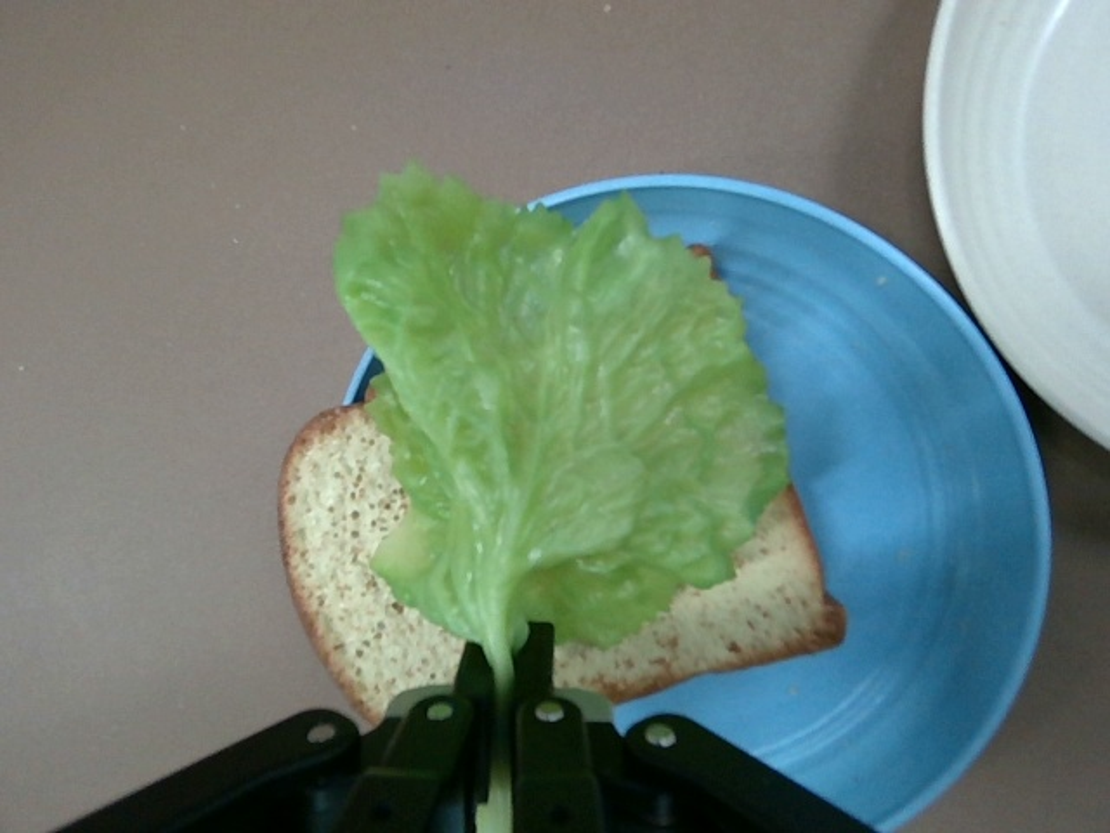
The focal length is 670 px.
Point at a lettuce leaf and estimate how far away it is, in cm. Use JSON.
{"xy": [573, 406], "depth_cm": 13.1}
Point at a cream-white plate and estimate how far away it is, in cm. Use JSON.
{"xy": [1018, 68], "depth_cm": 16.8}
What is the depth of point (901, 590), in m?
0.189
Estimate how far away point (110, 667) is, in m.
0.272
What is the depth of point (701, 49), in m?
0.199
